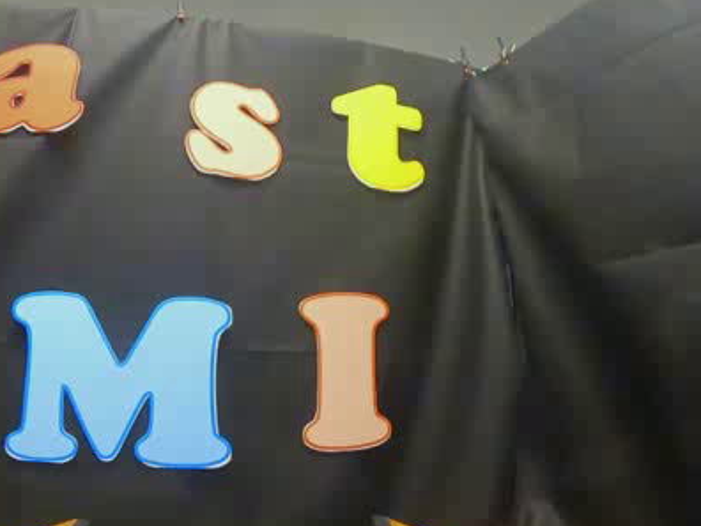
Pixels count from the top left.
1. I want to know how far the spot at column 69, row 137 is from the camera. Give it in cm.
94.3 cm
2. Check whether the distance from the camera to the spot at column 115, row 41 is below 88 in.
yes
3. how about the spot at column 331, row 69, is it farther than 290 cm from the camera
no
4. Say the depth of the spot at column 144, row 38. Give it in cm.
109.8 cm
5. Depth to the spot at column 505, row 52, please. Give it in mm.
1298 mm
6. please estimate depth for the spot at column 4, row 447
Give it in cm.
71.3 cm
